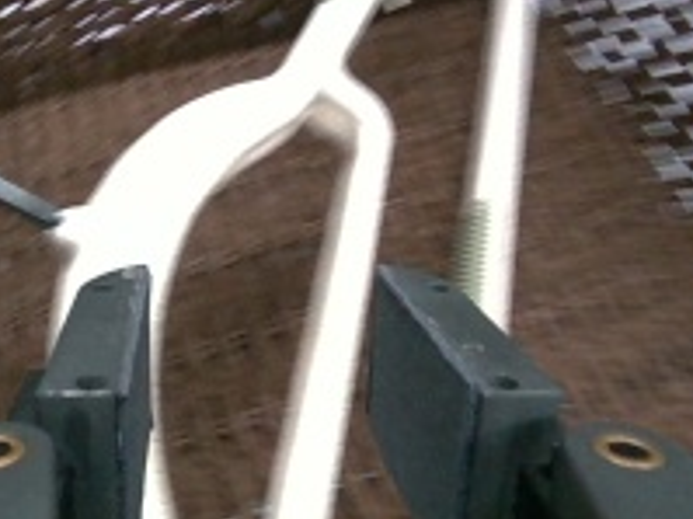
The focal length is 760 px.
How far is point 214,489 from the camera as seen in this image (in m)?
0.21

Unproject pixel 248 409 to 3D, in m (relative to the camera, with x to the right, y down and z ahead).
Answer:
(-0.030, 0.045, 0.225)

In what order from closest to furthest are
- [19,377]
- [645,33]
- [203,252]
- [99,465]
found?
[99,465] < [19,377] < [203,252] < [645,33]

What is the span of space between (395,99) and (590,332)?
0.347ft

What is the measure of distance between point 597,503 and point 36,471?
0.158 ft

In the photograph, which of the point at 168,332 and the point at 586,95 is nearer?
the point at 168,332

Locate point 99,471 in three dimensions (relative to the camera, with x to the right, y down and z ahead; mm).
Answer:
(-25, 22, 73)

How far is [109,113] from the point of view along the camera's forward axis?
0.27 m

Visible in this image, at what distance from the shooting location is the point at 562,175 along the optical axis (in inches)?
10.93

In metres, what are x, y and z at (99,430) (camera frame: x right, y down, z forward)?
(-0.025, 0.017, 0.072)

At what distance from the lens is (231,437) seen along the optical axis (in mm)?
220

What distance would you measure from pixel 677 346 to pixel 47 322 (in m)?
0.20

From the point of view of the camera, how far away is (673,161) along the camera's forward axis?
0.28m

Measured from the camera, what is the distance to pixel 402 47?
299mm

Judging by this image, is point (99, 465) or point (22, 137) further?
point (22, 137)

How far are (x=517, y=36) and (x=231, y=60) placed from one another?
0.11m

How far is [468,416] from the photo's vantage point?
0.265ft

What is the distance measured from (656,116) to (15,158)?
224 mm

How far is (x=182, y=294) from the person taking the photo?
0.784 feet

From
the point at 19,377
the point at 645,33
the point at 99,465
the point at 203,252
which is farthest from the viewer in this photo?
the point at 645,33

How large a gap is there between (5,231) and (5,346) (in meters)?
0.04

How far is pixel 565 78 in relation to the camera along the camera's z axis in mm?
299

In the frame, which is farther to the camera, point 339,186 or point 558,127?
point 558,127
